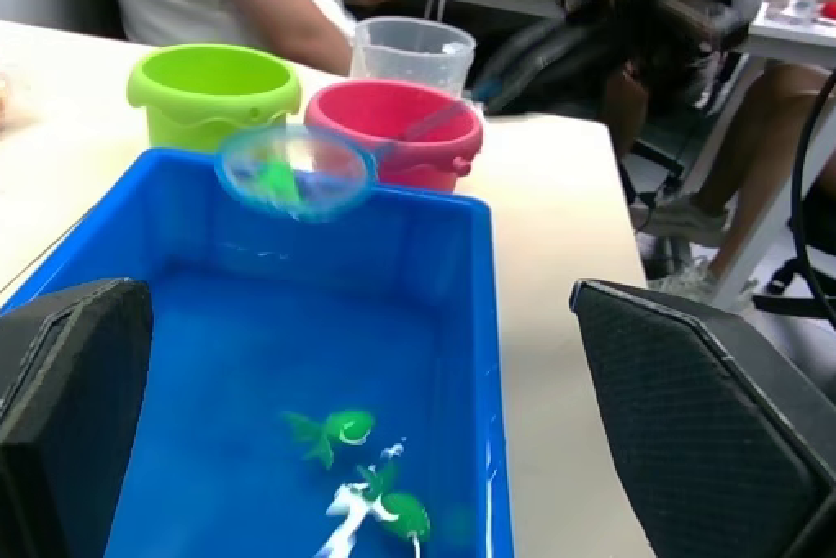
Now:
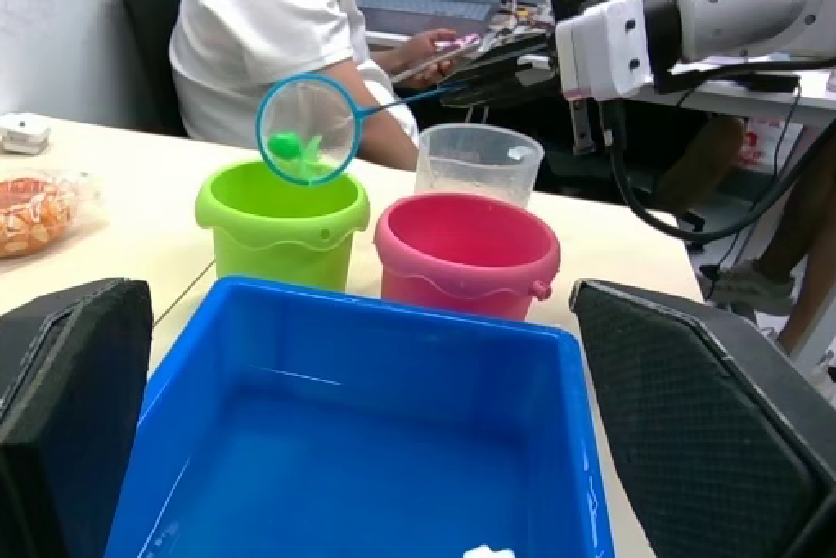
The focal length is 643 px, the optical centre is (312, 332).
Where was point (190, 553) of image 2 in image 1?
hidden
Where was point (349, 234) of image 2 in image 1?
[279, 115]
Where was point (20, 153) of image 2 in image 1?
out of view
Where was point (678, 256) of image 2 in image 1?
[602, 155]
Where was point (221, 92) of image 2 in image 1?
out of view
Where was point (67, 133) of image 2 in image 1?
[0, 32]
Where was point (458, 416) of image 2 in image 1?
[381, 287]
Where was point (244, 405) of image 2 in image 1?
[175, 277]
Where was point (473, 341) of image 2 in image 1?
[394, 210]
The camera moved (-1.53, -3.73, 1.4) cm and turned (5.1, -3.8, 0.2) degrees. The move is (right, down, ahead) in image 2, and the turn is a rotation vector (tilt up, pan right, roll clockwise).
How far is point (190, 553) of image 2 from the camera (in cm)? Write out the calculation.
Same point in image 1: hidden, so can't triangulate
Depth by eye ≈ 26.2 cm
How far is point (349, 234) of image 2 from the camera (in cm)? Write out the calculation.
Same point in image 1: (279, 115)
Lens distortion: small
Without the rotation = (279, 115) rotated by (-5.1, 3.8, -0.2) degrees = (321, 177)
Parallax in y = 177 − 234 = -57 px
Pixels from centre = 177 − 332 = -155 px
Depth = (focal length × move down − pixels from centre × move ahead) / parallax = (643 × (-3.73) − (-155) × 1.4) / (-57) = (-2398.39 − (-217)) / (-57) = -2181.39 / (-57) = 38.3 cm
